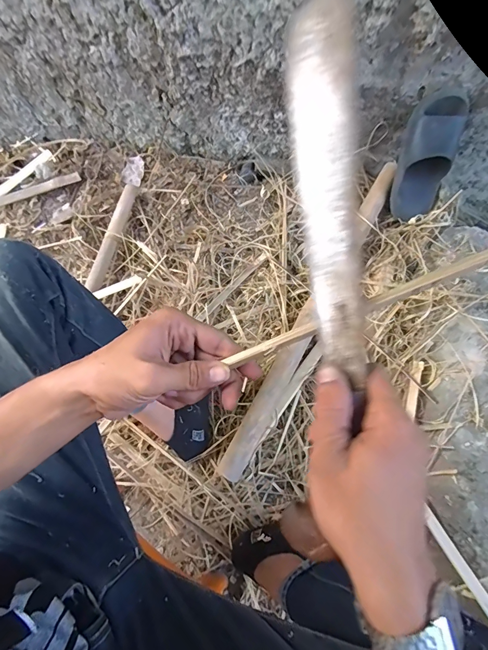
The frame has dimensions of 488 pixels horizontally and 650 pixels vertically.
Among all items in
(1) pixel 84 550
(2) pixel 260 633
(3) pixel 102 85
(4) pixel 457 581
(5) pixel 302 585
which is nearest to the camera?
(2) pixel 260 633

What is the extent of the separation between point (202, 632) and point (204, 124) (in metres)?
1.017

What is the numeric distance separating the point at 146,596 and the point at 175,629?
0.047m

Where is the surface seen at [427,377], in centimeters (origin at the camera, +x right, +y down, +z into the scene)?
(38.7, 11.1, 75.7)

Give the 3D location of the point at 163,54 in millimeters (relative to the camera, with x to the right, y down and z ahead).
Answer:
(-176, -592, 785)

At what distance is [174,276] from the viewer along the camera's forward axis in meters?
0.897

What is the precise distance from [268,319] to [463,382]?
427mm

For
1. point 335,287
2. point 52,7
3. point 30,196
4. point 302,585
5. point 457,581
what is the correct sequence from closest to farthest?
point 335,287
point 302,585
point 457,581
point 52,7
point 30,196

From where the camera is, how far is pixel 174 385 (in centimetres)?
26.7

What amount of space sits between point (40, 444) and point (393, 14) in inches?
36.42

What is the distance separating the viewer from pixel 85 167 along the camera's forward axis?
3.265 feet

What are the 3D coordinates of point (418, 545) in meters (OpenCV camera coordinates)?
(0.106, 0.135, 0.219)

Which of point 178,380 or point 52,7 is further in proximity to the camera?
point 52,7

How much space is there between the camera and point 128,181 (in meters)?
0.983

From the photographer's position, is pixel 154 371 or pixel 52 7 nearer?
pixel 154 371

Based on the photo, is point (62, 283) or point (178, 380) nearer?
point (178, 380)

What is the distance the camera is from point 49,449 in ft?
1.047

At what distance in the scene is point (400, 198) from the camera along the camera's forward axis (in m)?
0.902

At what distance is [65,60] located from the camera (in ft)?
2.711

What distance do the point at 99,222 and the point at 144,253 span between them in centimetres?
18.2

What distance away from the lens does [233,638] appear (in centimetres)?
38.0

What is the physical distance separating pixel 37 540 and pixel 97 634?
0.461 ft

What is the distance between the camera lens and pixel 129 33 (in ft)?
2.490
